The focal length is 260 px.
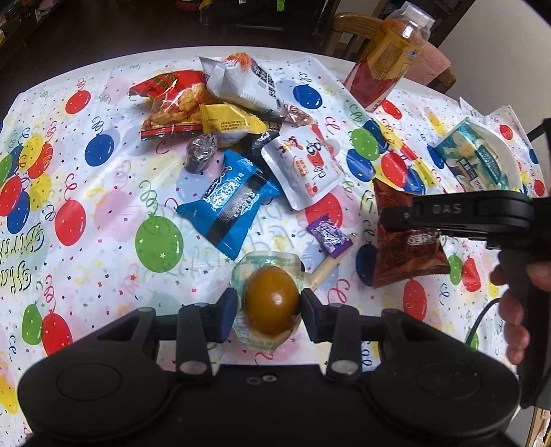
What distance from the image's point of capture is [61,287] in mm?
178

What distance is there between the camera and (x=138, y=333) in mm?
75

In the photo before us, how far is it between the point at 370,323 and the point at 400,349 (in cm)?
2.9

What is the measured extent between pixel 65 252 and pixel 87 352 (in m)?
0.198

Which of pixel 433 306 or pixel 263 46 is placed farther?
pixel 263 46

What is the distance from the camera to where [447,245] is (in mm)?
294

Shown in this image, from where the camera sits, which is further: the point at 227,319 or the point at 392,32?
the point at 392,32

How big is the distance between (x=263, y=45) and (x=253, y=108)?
64.48 inches

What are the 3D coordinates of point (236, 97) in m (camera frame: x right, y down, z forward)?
(-0.032, -0.126, 0.213)

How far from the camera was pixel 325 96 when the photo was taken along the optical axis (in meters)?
0.328

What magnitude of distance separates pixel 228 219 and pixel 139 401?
0.583 feet

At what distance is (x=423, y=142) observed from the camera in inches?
13.91

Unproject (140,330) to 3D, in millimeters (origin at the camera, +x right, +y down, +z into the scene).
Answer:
(-46, 34, 77)

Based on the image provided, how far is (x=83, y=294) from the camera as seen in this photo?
0.184 meters

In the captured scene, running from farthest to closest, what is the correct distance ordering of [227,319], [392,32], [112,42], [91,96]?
[112,42], [91,96], [392,32], [227,319]

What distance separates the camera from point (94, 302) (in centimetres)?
18.5

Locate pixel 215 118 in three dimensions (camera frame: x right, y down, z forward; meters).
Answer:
(-0.051, -0.107, 0.217)

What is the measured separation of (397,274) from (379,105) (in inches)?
10.79

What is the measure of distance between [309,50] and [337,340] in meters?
1.983

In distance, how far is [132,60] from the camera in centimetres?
28.2

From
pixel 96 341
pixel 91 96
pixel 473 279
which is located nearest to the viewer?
pixel 96 341

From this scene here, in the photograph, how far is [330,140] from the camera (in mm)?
280

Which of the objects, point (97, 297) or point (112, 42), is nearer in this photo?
point (97, 297)
